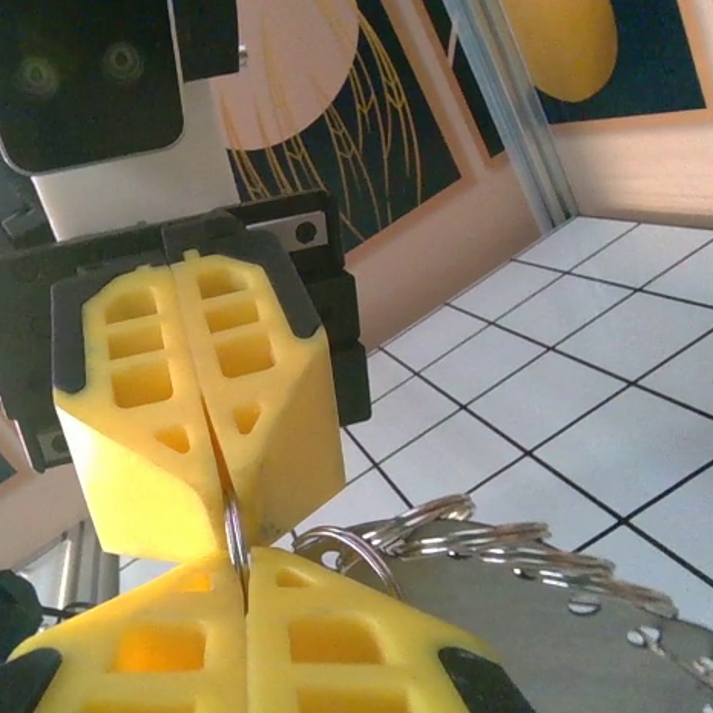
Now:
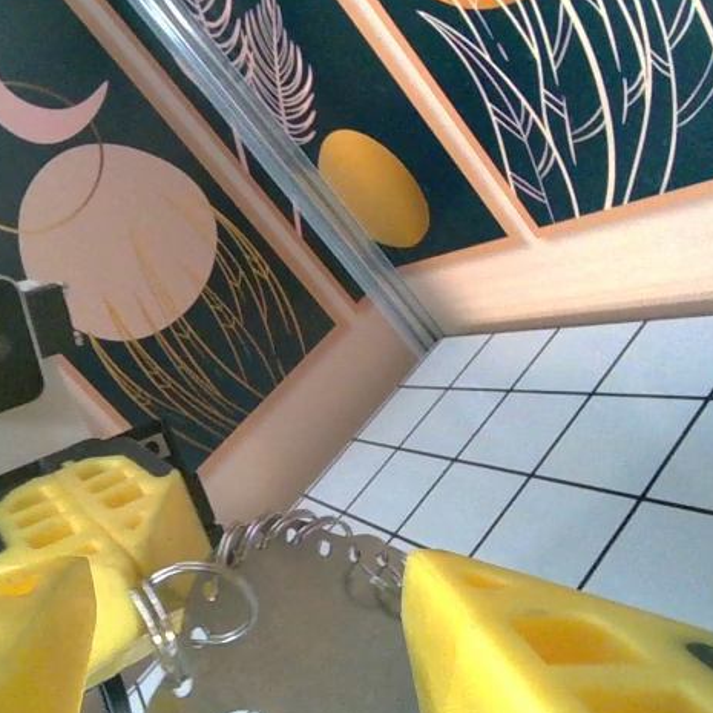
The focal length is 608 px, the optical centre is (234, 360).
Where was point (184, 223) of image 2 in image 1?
[324, 25]
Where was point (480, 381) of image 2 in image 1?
[607, 272]
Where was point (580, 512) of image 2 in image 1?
[675, 433]
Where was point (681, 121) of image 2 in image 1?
out of view
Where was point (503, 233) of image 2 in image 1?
[701, 104]
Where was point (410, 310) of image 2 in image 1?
[550, 178]
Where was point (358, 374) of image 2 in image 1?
[469, 237]
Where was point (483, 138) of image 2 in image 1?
out of view
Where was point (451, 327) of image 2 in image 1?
[591, 206]
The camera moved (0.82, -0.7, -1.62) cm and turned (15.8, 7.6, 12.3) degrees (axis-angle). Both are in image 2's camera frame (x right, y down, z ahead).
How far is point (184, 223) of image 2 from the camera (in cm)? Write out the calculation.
Same point in image 1: (324, 25)
Lens distortion: small
Corrected for the turn = (324, 25) rotated by (-15.8, -7.6, -12.3) degrees = (189, 217)
Disparity in y = 217 - 223 = -6 px, too small to triangulate
Depth by eye ≈ 80.7 cm
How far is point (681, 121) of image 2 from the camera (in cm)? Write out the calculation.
Same point in image 1: out of view, so can't triangulate
Depth by eye ≈ 44.9 cm
